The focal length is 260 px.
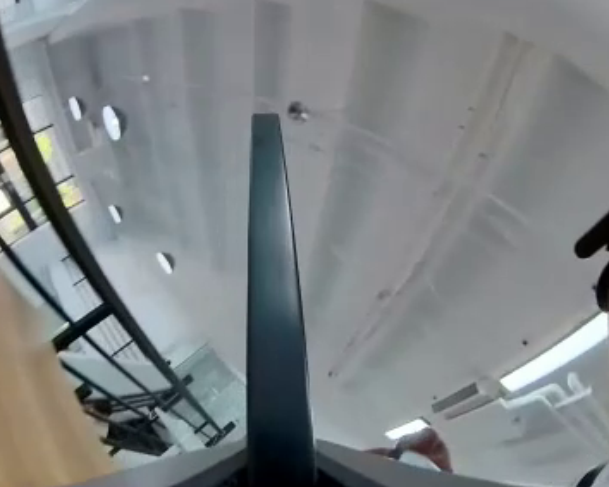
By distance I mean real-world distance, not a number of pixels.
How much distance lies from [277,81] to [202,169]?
8.457ft

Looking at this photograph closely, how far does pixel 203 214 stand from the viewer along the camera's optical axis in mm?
5838

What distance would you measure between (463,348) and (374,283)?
147.3 centimetres

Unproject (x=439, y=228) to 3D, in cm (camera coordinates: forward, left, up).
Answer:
(267.8, -140.5, 20.6)

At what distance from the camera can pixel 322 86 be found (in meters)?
3.005

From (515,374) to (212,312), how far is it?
697.6 centimetres

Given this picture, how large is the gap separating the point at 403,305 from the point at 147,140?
658.8cm

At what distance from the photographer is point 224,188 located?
5.061 metres

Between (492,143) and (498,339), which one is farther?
(498,339)

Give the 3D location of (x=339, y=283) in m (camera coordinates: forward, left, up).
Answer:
(4.148, -0.567, -0.615)

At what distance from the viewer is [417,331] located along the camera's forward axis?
11.017 ft

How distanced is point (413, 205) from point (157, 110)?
5375 millimetres

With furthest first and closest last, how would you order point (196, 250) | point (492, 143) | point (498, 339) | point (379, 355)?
point (196, 250) → point (379, 355) → point (498, 339) → point (492, 143)

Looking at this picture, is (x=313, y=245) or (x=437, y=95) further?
(x=313, y=245)

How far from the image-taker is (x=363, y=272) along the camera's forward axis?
371.6 centimetres

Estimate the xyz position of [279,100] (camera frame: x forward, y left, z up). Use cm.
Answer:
(349.7, 29.9, 194.2)

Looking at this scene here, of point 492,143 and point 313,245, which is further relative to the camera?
point 313,245

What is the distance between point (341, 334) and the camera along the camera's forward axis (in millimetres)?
4646

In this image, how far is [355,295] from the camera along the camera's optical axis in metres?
4.017

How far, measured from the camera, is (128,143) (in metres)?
6.252

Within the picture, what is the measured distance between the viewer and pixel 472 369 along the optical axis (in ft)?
9.446

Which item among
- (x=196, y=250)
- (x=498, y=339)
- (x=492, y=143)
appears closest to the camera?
(x=492, y=143)

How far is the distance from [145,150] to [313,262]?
5.213 meters
